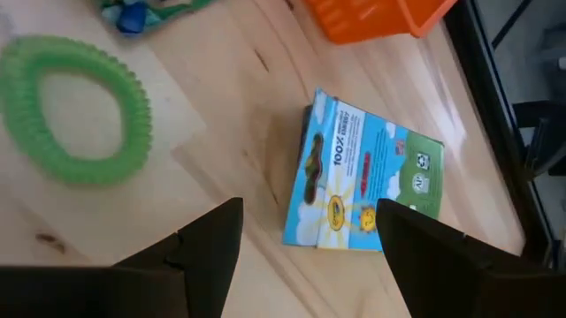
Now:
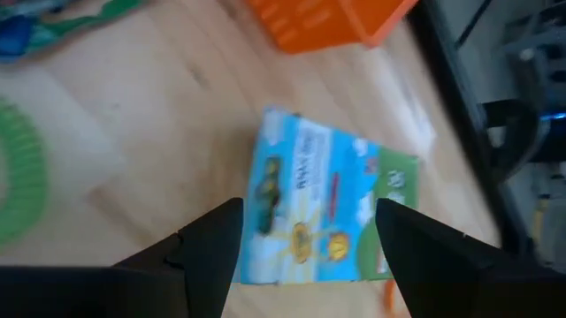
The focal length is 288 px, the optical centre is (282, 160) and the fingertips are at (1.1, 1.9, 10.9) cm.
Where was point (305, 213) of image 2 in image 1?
[340, 187]
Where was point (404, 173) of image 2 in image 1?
[430, 157]
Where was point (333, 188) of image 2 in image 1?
[365, 166]
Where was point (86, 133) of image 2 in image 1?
[177, 100]
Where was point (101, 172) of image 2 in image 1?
[184, 133]
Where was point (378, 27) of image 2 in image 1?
[426, 20]
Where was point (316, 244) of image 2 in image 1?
[349, 215]
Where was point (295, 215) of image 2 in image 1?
[332, 188]
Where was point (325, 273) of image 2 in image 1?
[356, 241]
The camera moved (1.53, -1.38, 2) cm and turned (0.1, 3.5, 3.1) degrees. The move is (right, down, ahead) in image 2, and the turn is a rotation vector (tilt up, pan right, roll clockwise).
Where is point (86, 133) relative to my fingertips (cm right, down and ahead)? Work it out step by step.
In image 1: (177, 100)
Lens distortion: small
Corrected for the turn = (177, 100) rotated by (-0.1, -3.5, -3.1) degrees = (153, 105)
Disparity in x = 153 - 86 = 67 px
Pixels from centre = 153 - 282 = -129 px
Depth = (focal length * move right - pixels from centre * move ahead) / disparity = (288 * 1.53 - (-129) * 2) / 67 = (440.64 - (-258)) / 67 = 698.64 / 67 = 10.4 cm
Right of the camera = (x - centre x) * depth / focal length = (86 - 282) * 10.4 / 288 = -7.1 cm
Down from the camera = (y - centre y) * depth / focal length = (133 - 160) * 10.4 / 288 = -1.0 cm
From the fingertips = (right, down, depth) - fingertips = (-7.1, -1.0, 10.4) - (1.1, 1.9, 10.9) = (-8.2, -2.9, -0.5) cm
Between the fingers? no
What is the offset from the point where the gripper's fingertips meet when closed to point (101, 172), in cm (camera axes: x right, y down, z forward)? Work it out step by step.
In image 1: (184, 133)
Lens distortion: small
Corrected for the turn = (184, 133) rotated by (-0.1, -3.5, -3.1) degrees = (163, 139)
Disparity in x = 163 - 101 = 62 px
Pixels from centre = 163 - 282 = -119 px
Depth = (focal length * move right - pixels from centre * move ahead) / disparity = (288 * 1.53 - (-119) * 2) / 62 = (440.64 - (-238)) / 62 = 678.64 / 62 = 10.9 cm
Right of the camera = (x - centre x) * depth / focal length = (101 - 282) * 10.9 / 288 = -6.9 cm
Down from the camera = (y - centre y) * depth / focal length = (172 - 160) * 10.9 / 288 = 0.5 cm
From the fingertips = (right, down, depth) - fingertips = (-6.9, 0.5, 10.9) - (1.1, 1.9, 10.9) = (-8.0, -1.4, 0.0) cm
Between the fingers? no
